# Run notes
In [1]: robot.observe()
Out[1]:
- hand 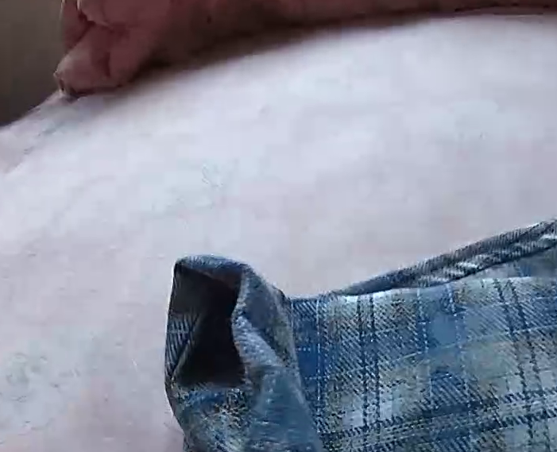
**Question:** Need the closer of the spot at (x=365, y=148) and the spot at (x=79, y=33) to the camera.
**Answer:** spot at (x=365, y=148)

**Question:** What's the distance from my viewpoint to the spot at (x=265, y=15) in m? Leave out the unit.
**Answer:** 0.684

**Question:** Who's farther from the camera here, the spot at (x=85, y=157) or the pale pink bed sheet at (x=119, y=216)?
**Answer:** spot at (x=85, y=157)

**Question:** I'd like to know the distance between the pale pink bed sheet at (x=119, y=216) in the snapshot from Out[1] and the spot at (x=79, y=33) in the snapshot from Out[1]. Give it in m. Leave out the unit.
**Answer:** 0.591

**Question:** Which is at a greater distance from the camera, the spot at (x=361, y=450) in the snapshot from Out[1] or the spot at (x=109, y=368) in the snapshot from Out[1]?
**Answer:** spot at (x=109, y=368) in the snapshot from Out[1]

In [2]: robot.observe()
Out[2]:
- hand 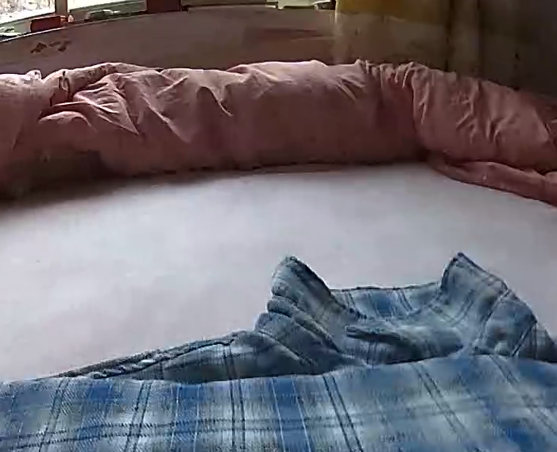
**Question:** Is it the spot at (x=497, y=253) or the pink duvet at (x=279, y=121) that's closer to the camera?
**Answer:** spot at (x=497, y=253)

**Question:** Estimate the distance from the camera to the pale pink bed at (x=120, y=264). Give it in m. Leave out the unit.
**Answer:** 0.434

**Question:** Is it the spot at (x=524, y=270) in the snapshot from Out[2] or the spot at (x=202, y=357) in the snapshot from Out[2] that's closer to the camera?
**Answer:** spot at (x=202, y=357) in the snapshot from Out[2]

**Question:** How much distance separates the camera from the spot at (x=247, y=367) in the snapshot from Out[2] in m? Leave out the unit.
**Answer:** 0.260

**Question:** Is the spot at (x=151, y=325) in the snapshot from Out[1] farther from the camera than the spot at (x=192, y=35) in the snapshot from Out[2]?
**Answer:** nope

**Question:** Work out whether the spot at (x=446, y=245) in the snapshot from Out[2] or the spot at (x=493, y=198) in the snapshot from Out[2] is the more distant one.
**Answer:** spot at (x=493, y=198) in the snapshot from Out[2]

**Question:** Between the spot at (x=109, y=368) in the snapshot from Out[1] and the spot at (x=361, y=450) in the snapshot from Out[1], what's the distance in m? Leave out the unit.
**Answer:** 0.104

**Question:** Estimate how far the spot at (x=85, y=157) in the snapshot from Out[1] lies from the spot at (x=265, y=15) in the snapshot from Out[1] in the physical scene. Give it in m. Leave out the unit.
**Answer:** 0.404

